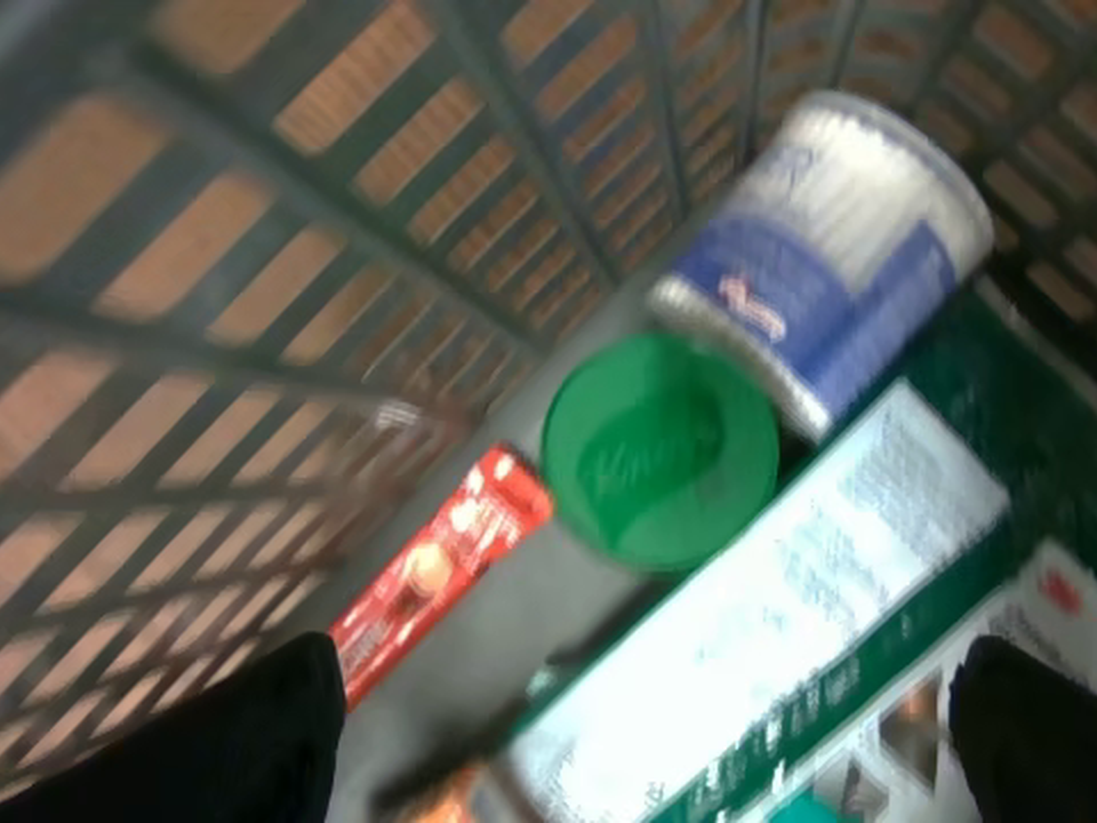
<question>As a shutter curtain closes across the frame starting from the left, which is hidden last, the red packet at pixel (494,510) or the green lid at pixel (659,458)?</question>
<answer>The green lid.</answer>
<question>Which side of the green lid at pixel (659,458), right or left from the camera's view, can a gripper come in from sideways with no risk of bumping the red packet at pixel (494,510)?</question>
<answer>Right.</answer>
